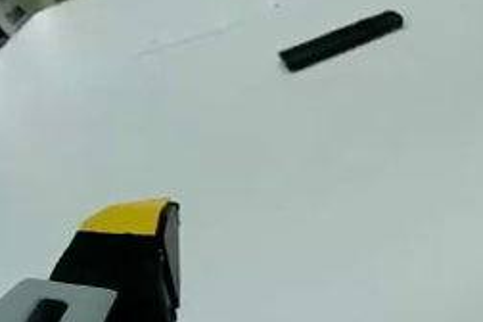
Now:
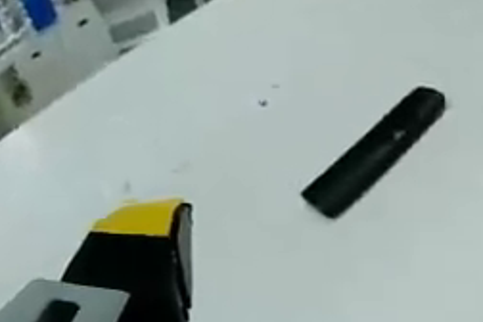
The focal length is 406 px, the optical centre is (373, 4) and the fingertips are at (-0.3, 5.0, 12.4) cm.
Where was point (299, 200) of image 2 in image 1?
[276, 57]
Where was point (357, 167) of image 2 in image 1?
[323, 45]
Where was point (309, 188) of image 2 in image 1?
[285, 51]
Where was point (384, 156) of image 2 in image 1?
[345, 43]
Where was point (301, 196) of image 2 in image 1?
[278, 54]
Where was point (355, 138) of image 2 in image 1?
[329, 31]
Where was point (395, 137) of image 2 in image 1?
[357, 34]
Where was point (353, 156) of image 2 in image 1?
[323, 39]
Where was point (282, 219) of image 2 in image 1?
[258, 68]
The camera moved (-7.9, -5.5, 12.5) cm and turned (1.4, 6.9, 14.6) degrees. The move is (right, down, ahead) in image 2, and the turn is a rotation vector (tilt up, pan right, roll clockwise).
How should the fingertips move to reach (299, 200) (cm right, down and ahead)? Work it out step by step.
Match in image 1: (276, 57)
Lens distortion: too large to triangulate
Depth ≈ 30.6 cm
Right of the camera ≈ -6.1 cm
Down from the camera ≈ 16.3 cm
From the fingertips = (right, down, depth) − fingertips = (-6.1, 16.3, 30.6) − (-0.3, 5.0, 12.4) = (-5.8, 11.3, 18.2) cm
Would the fingertips close on that exact spot? no
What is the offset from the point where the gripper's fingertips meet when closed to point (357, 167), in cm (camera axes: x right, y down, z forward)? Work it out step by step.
Match in image 1: (323, 45)
Lens distortion: too large to triangulate
Depth ≈ 30.7 cm
Right of the camera ≈ -1.3 cm
Down from the camera ≈ 13.1 cm
From the fingertips = (right, down, depth) − fingertips = (-1.3, 13.1, 30.7) − (-0.3, 5.0, 12.4) = (-1.0, 8.1, 18.3) cm
Would the fingertips close on that exact spot? no
